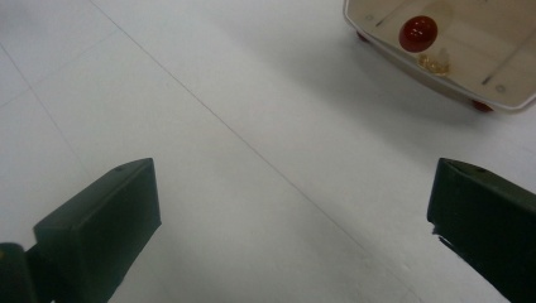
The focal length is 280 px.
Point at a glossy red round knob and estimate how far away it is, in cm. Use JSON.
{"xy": [417, 35], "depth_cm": 13.5}
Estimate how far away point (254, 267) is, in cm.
15.0
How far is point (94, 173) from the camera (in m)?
0.189
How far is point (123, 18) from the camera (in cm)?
26.0
